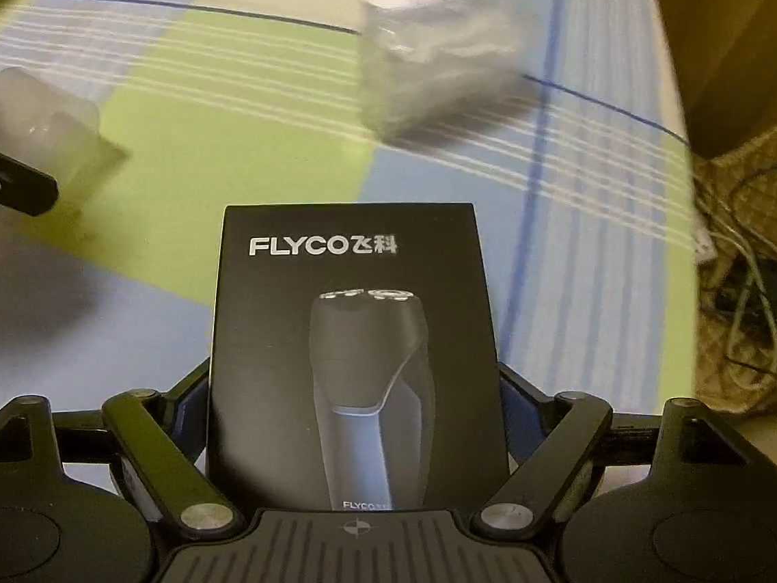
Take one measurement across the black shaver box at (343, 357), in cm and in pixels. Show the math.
Real size: about 6.9 cm
Endpoints: (212, 355), (496, 360)
Size in the image = sqrt((496 - 212)^2 + (360 - 355)^2) = 284 px
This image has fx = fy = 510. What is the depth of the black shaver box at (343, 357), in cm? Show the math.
Depth = focal length * real size / size in the image = 510 * 6.9 / 284 = 12.4 cm
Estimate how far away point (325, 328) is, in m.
0.121
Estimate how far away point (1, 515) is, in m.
0.047
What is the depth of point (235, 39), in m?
0.278
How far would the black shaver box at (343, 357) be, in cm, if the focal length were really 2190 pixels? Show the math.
Depth = focal length * real size / size in the image = 2190 * 6.9 / 284 = 53.2 cm
